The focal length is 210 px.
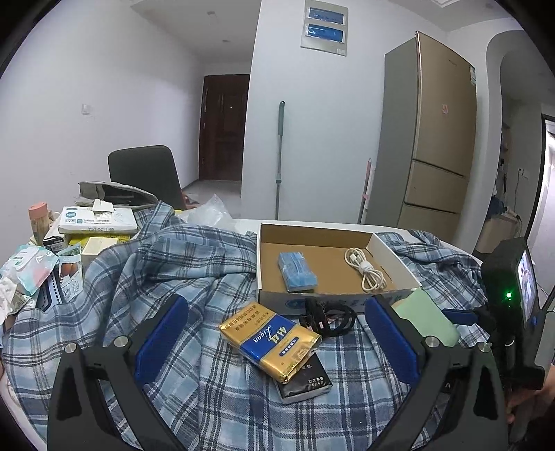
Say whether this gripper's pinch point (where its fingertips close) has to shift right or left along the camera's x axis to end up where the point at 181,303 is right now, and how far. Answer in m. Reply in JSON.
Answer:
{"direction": "left", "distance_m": 0.048}

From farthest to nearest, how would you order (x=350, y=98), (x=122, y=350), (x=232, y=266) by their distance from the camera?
(x=350, y=98)
(x=232, y=266)
(x=122, y=350)

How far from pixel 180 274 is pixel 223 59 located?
166.19 inches

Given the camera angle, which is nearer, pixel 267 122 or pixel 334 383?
pixel 334 383

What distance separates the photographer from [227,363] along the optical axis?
0.583ft

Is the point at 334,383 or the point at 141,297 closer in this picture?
the point at 334,383

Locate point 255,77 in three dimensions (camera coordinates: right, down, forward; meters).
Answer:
(-0.146, -1.026, 1.119)

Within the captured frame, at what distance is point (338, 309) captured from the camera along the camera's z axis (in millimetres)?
236

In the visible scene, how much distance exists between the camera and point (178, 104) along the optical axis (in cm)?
247.5

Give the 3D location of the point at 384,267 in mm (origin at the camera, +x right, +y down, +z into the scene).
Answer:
(198, 62, 355)

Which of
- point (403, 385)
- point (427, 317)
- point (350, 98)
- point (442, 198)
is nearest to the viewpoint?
point (403, 385)

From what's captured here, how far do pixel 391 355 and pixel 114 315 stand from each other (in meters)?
0.229

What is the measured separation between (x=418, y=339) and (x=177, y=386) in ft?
0.610

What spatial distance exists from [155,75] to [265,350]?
112.06 inches

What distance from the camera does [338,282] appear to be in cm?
31.7

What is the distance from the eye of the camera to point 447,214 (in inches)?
39.57

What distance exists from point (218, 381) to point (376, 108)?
5.369ft

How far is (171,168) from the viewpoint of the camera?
2.692 feet

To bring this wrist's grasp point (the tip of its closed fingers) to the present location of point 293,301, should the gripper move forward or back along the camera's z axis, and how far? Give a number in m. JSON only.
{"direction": "forward", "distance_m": 0.101}

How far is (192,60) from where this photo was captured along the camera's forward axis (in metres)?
2.390

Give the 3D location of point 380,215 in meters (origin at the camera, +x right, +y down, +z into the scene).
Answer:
(0.689, -0.127, 1.306)

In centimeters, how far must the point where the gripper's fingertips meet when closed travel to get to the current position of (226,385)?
11.8

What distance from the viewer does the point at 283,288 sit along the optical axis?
29.1cm

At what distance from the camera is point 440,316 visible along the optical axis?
0.616ft

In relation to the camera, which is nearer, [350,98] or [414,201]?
[414,201]

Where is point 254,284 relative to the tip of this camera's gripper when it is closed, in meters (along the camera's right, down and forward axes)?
(-0.033, 0.038, 0.169)

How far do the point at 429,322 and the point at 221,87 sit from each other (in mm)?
4327
